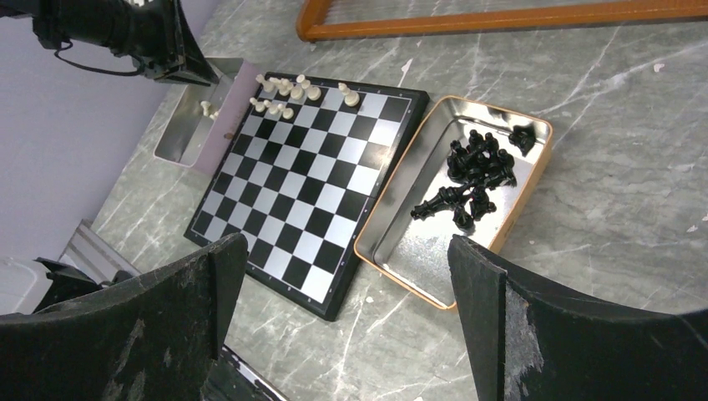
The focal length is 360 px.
(1) Has the spot at <506, 210> got more than 20 cm of space between it and the camera?
Solution: Yes
(2) Identify whichever of the spot at <600, 42> and the spot at <690, 194> lies farther from the camera. Answer in a sentence.
Solution: It's the spot at <600, 42>.
(3) Camera distance of the spot at <586, 250>? In centimeters, please. Tell me briefly.
Solution: Estimated at 31.4 cm.
(4) Tell me the distance from the viewpoint to the spot at <181, 64>. In centimeters, please. Tell me briefly.
Solution: About 46.2 cm.
(5) From where this photo was taken, how far away is the spot at <148, 337>? In centimeters, please. Tell me briefly.
Solution: 8.1 cm.
(6) Between the spot at <586, 250> and the spot at <690, 194>, how far is it? In centimeters, please. Answer in a sentence.
Solution: It's about 9.1 cm.
(7) What distance is there between the spot at <506, 210> and the spot at <640, 224>? In centimeters, please. Tell me briefly.
Solution: 10.7 cm
